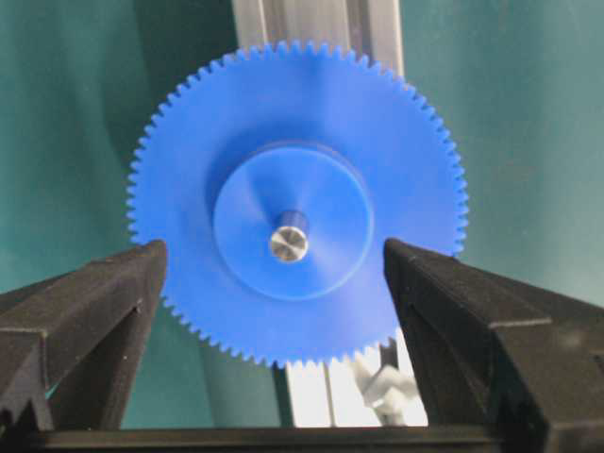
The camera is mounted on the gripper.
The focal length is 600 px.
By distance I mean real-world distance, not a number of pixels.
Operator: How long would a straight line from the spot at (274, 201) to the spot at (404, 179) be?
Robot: approx. 1.8 inches
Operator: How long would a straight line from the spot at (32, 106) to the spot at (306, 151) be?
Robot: approx. 5.5 inches
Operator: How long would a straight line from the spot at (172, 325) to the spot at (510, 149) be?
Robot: approx. 6.9 inches
